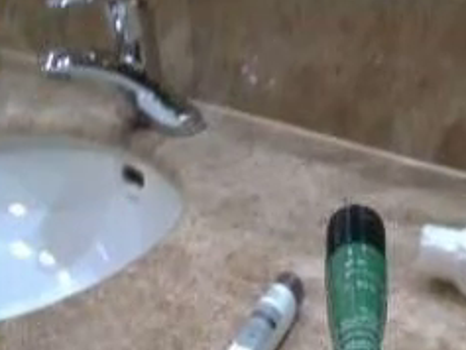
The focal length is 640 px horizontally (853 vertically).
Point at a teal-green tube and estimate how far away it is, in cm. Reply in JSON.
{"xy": [356, 234], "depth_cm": 24.8}
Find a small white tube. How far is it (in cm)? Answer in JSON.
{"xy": [274, 313], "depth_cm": 39.7}
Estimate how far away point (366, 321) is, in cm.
21.8
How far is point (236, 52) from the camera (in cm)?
77.0
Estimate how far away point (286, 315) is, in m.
0.402
